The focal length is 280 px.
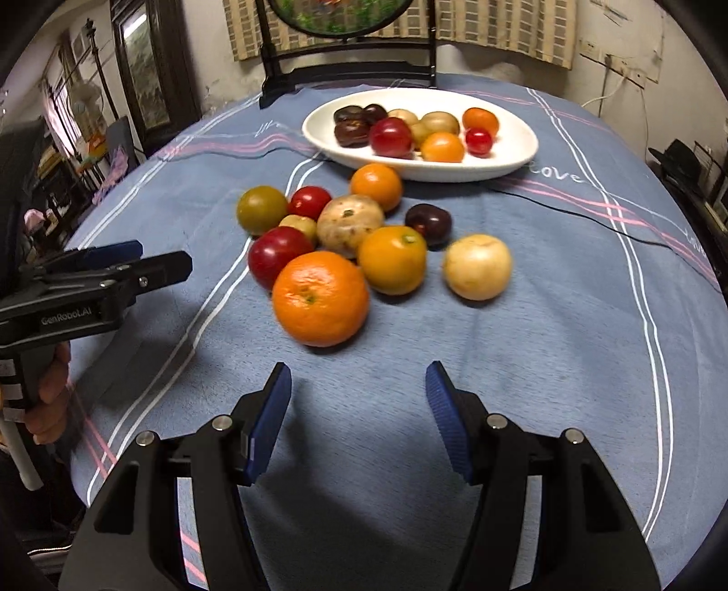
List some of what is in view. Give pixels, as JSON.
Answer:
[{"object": "white oval plate", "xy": [518, 154]}]

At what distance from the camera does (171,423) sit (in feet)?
0.390

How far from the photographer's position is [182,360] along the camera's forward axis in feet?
0.477

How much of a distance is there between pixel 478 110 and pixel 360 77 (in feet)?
1.102

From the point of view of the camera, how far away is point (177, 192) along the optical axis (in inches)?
10.80

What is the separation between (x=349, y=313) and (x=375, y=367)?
32 millimetres

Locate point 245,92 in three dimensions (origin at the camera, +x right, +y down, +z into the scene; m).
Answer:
(-0.613, -1.095, 1.105)

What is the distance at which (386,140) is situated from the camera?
21.6 cm

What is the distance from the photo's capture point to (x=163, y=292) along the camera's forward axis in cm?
18.0

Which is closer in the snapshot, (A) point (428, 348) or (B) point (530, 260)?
(A) point (428, 348)

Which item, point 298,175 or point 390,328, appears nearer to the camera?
point 390,328

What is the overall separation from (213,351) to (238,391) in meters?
0.033

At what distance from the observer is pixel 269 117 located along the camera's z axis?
1.287 ft

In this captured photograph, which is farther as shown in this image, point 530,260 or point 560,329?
point 530,260

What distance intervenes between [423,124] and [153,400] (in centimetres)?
32.9

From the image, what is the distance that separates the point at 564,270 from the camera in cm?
15.5

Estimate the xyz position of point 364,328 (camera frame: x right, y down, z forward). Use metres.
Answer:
(0.002, 0.017, 0.148)

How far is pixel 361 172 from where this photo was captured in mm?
186
